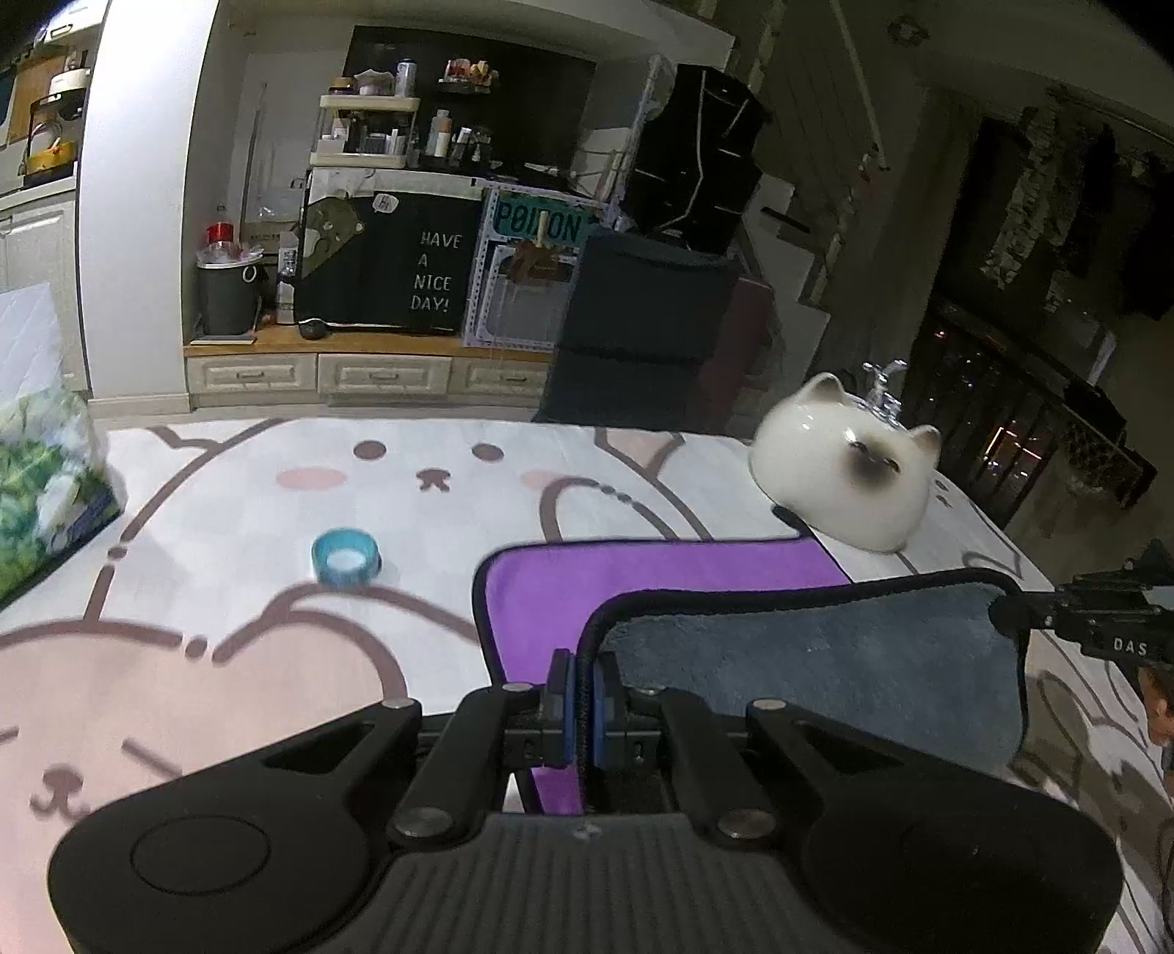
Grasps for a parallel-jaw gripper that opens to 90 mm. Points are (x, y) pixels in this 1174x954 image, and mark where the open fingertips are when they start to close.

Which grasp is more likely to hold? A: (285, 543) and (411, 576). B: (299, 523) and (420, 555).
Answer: A

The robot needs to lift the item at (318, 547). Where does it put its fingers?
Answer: [[293, 562], [397, 557]]

